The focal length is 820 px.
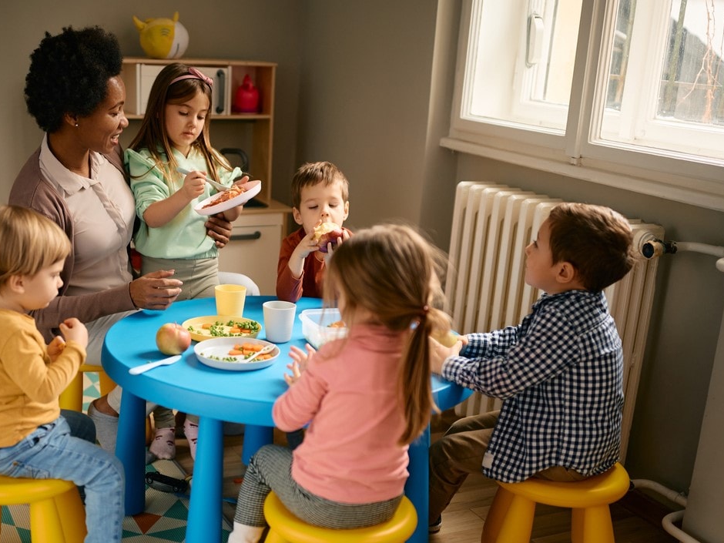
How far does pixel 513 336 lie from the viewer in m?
2.07

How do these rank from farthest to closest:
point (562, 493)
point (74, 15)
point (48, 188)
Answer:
point (74, 15), point (48, 188), point (562, 493)

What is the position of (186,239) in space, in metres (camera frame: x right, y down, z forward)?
(-0.53, -0.10, 2.46)

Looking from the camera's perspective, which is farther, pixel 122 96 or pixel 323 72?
pixel 323 72

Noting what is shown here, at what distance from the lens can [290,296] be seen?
2.31 meters

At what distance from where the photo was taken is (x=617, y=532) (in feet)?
7.72

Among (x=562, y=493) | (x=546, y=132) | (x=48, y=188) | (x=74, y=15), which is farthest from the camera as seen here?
(x=74, y=15)

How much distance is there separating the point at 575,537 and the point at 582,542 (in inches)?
1.4

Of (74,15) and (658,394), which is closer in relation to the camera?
(658,394)

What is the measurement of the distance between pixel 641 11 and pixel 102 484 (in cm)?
202

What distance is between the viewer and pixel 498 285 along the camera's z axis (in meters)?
2.69

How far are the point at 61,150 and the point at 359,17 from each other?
1.67 meters

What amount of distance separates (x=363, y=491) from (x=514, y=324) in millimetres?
1258

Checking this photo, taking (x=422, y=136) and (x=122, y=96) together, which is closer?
(x=122, y=96)

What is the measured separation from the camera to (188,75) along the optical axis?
2.41 m

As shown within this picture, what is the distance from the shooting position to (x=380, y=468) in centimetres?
155

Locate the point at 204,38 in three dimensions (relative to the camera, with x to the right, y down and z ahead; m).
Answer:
(-0.73, -1.07, 3.79)

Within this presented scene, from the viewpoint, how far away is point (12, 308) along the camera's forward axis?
1.67 meters

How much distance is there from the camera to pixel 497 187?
2.80 metres

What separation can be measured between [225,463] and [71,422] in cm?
75

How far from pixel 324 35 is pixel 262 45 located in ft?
1.13

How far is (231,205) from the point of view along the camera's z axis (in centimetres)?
228

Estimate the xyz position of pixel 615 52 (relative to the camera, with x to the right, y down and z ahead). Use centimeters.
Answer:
(78, -68, 257)
